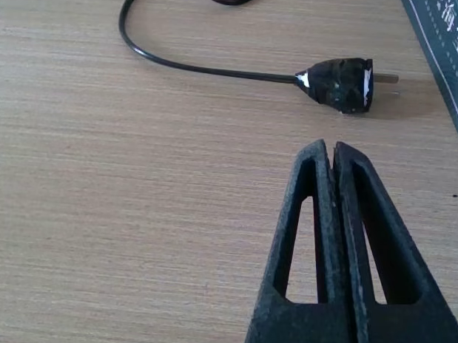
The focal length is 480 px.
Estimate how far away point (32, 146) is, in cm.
25.9
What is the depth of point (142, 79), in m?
0.285
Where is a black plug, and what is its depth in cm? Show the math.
Position in the image: (336, 80)
Opposite edges: (344, 59), (347, 113)
Apparent size = sqrt((347 - 344)^2 + (113 - 59)^2) = 54 px
Physical size ≈ 2.9 cm
Distance from the camera = focal length * physical size / apparent size = 480 * 2.9 / 54 = 25.8 cm
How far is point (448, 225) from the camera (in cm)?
23.5
